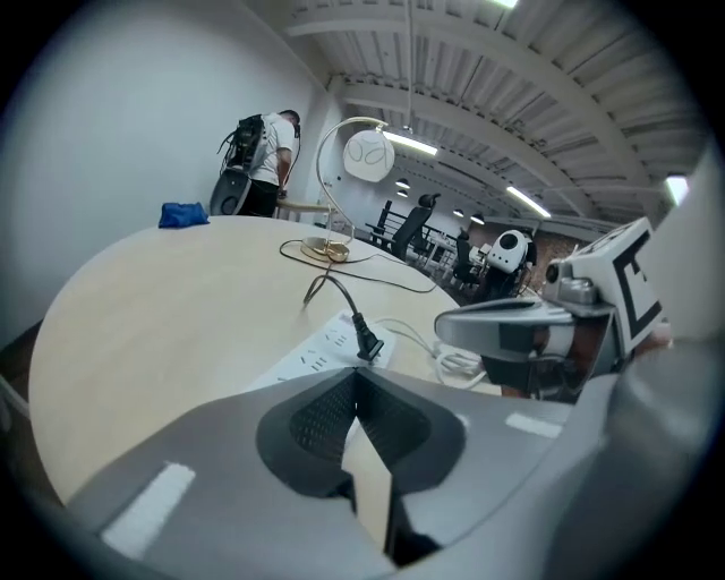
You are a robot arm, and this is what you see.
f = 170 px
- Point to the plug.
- (365, 338)
